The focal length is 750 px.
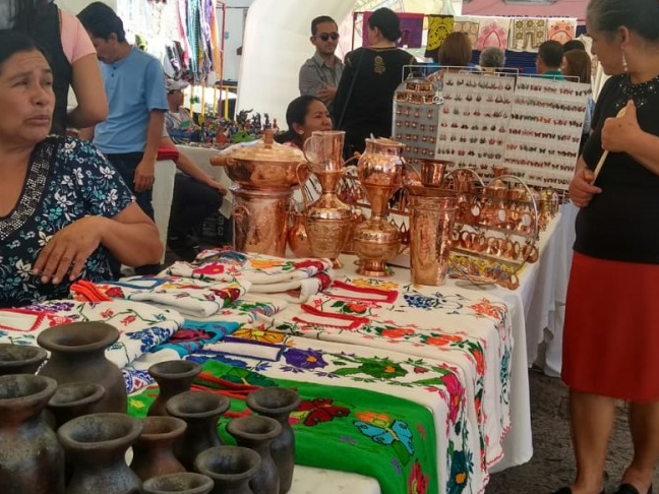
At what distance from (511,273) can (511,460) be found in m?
0.48

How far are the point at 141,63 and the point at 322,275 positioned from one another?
2476mm

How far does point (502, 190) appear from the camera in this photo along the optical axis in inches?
87.4

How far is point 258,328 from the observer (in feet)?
4.93

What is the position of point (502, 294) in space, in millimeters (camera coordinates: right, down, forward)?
(446, 122, 1926)

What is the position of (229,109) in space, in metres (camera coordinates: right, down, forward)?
(-1.37, -1.88, 10.16)

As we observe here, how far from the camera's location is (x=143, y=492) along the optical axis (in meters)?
0.60

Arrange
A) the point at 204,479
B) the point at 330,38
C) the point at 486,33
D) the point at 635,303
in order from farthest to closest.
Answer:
1. the point at 486,33
2. the point at 330,38
3. the point at 635,303
4. the point at 204,479

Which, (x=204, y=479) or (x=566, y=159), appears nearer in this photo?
(x=204, y=479)

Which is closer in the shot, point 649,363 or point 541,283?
point 649,363

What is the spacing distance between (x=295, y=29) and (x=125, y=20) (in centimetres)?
177

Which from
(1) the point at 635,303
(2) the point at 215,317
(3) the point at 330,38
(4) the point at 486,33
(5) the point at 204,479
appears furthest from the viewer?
(4) the point at 486,33

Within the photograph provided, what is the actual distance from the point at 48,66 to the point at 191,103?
6.14m

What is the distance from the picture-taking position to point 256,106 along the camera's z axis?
796 centimetres

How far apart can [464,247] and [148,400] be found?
1.31m

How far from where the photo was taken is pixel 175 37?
870cm

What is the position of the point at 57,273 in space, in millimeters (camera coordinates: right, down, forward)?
(-597, 59, 1633)

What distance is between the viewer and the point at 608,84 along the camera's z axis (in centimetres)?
215

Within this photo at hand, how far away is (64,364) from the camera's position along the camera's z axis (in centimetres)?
77

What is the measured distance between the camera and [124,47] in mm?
3835

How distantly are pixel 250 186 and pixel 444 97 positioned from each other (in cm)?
64

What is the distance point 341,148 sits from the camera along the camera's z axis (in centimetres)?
201

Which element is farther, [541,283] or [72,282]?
[541,283]
